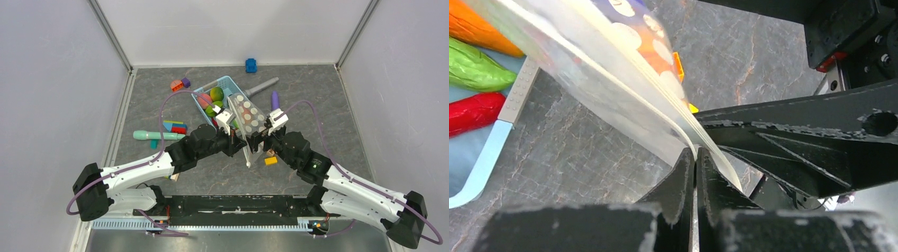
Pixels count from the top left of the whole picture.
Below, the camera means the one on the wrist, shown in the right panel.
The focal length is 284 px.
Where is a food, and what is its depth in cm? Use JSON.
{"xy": [457, 66], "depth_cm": 24.2}
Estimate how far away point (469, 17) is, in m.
0.251
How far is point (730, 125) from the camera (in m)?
0.111
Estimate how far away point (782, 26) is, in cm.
53.1
